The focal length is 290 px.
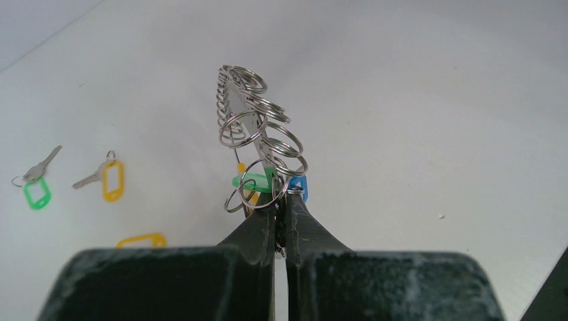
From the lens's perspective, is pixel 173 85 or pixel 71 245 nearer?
pixel 71 245

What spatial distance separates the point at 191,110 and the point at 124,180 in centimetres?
10.5

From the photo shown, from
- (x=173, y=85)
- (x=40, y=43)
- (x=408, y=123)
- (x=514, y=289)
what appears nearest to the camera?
(x=514, y=289)

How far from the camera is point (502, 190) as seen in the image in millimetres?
218

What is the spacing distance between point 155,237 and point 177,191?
0.05 metres

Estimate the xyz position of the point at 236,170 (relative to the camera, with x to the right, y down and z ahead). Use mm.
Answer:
(-48, 8, 279)

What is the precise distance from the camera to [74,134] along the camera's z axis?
1.168 ft

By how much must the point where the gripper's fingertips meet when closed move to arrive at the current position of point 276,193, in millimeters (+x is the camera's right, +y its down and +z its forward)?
(-2, -5, -32)

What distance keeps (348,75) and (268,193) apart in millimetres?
222

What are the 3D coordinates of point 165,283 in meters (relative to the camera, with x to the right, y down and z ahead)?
(-0.013, 0.013, 0.031)

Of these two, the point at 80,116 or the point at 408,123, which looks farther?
the point at 80,116

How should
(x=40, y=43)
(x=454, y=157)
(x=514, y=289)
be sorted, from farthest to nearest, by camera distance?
1. (x=40, y=43)
2. (x=454, y=157)
3. (x=514, y=289)

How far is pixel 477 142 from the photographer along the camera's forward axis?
0.24 metres

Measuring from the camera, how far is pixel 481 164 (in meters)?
0.23

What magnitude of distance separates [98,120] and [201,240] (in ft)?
0.75

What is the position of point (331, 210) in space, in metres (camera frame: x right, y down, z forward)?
(0.038, 0.040, 0.239)

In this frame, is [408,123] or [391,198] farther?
[408,123]

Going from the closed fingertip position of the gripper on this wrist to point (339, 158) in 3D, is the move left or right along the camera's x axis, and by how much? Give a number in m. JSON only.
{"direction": "right", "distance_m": 0.050}

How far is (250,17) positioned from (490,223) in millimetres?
362

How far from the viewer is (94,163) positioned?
12.81 inches

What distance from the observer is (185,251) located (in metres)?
0.03

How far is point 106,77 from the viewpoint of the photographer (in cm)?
39.8

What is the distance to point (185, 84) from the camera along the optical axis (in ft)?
1.16

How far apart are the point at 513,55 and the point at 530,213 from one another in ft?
0.52

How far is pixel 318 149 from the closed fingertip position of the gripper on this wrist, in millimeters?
128

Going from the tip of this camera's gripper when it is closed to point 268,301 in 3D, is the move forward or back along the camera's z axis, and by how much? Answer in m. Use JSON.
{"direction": "back", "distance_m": 0.093}

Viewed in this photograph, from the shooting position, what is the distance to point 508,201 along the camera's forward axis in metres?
0.21
